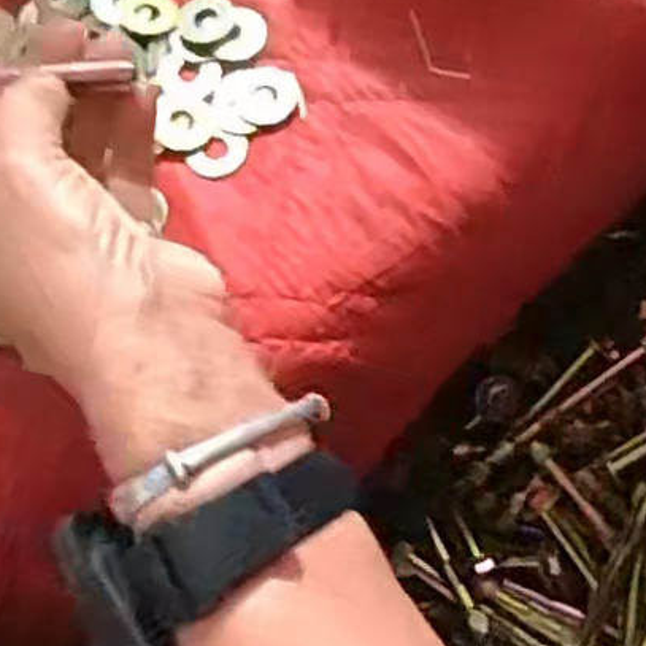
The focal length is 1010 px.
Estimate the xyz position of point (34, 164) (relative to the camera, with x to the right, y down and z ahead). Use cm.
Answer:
(-8.0, -4.5, 29.5)

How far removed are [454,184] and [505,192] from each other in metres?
0.02

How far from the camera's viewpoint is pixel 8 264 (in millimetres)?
287

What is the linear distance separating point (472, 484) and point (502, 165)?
0.761 ft

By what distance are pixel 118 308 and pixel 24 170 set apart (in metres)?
0.05

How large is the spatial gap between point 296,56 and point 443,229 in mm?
98

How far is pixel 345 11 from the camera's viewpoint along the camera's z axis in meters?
0.42

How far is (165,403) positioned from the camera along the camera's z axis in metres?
0.28

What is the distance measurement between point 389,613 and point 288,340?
0.442 ft

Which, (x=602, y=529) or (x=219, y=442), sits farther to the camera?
(x=602, y=529)

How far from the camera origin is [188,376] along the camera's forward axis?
0.29 meters

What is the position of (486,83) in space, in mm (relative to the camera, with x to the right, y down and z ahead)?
(66, -97, 400)

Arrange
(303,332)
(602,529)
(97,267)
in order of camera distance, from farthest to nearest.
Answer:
1. (602,529)
2. (303,332)
3. (97,267)

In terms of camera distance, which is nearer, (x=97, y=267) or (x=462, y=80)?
(x=97, y=267)

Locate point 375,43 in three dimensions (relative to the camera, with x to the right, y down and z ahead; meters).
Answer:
(0.022, -0.115, 0.413)

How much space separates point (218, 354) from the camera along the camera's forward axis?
0.30 metres

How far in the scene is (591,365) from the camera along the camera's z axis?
531 mm

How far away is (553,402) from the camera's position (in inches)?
20.73

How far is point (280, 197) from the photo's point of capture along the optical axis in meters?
0.40

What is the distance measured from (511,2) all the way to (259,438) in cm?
22.4

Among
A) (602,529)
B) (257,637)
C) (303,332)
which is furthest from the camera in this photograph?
(602,529)

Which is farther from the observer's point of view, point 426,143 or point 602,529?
point 602,529

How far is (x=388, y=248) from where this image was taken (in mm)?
390
